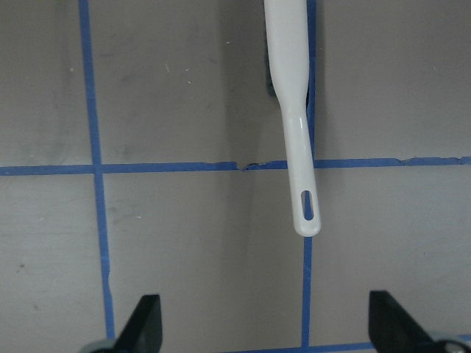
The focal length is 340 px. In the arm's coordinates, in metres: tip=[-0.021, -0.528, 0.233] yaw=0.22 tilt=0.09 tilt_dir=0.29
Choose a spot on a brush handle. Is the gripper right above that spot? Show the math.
Brush handle: pixel (294, 111)
Going straight down, the gripper lands at: (230, 208)
Offset right in the picture: about 0.059 m
Offset up in the picture: about 0.103 m
Picture right, in the arm's axes = (cos(yaw), sin(yaw)) = (cos(0.22), sin(0.22)) = (0.976, 0.218)
Picture up, in the arm's axes = (-sin(yaw), cos(yaw)) = (-0.218, 0.976)
Move = offset right * picture right + offset up * picture up = 0.059 * (0.976, 0.218) + 0.103 * (-0.218, 0.976) = (0.035, 0.113) m
New position = tip + move = (-0.021, -0.528) + (0.035, 0.113) = (0.014, -0.415) m
Distance to move = sqrt(0.035^2 + 0.113^2) = 0.118 m
Lined up (within 0.02 m)? 0.118 >= 0.02, so no
